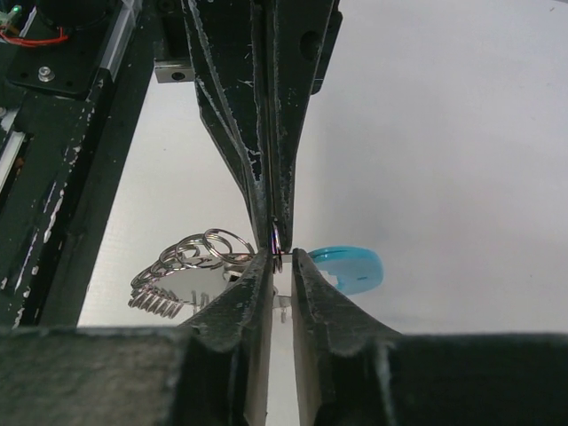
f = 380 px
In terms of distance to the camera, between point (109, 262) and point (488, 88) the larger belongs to point (488, 88).
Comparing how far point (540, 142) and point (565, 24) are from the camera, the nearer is point (540, 142).
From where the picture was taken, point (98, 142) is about 359 millimeters away.
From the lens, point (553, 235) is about 404 millimeters away.
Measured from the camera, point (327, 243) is 356 millimeters away.
